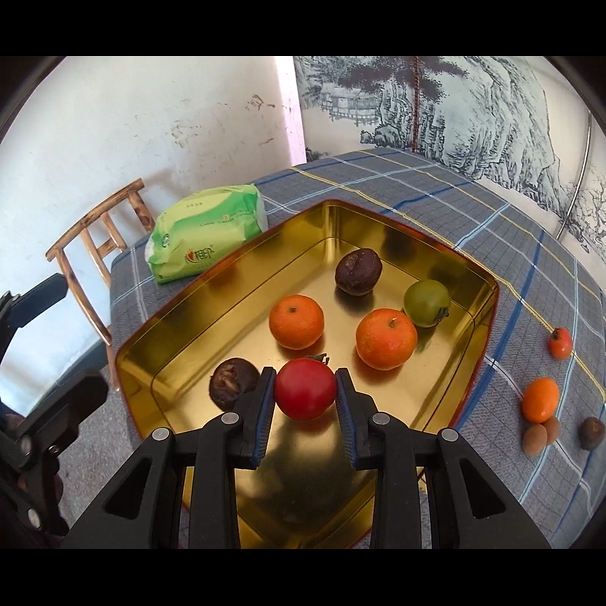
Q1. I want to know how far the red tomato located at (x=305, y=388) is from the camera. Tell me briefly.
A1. About 102 mm from the camera.

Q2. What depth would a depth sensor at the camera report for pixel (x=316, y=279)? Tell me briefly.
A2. 211 mm or so.

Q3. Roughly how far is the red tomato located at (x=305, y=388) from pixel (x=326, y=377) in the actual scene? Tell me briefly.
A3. Around 12 mm, point to point.

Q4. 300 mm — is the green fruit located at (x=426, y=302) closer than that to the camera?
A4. Yes

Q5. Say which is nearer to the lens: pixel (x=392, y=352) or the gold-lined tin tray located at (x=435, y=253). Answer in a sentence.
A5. The nearer one is pixel (x=392, y=352).

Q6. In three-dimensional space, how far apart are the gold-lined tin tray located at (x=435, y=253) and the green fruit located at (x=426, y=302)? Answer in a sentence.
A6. That's roughly 50 mm.

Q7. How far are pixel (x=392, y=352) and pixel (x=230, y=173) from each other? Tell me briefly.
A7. About 954 mm.

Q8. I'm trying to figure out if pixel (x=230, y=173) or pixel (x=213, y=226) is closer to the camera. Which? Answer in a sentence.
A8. That would be pixel (x=213, y=226).

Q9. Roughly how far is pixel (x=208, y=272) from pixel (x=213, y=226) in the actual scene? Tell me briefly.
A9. Best guess: 72 mm.

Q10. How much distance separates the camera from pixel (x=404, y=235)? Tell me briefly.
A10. Close to 180 mm.

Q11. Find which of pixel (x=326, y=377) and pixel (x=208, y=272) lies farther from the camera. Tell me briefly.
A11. Probably pixel (x=208, y=272).

